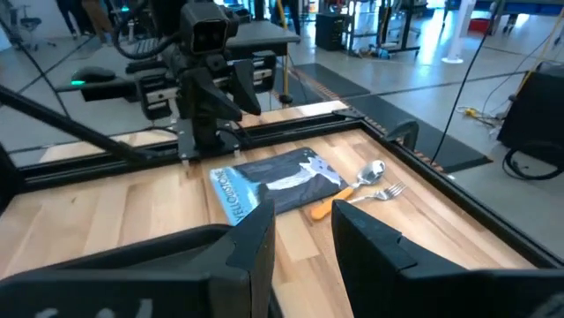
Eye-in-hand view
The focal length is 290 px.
<question>I want to know how far the fork at x=388, y=192 is from the camera. In m, please.</question>
<answer>0.486m</answer>
<question>So how far away from us is the dark blue packet at x=274, y=186 in this picture (m)?</question>
<answer>0.503m</answer>
<question>Need to know the nearer one: the spoon at x=370, y=170 or pixel x=57, y=14.</question>
<answer>the spoon at x=370, y=170</answer>
<question>What is the true 3D distance from the spoon at x=370, y=170 to the fork at x=388, y=192 (m)?</question>
<answer>0.049m</answer>
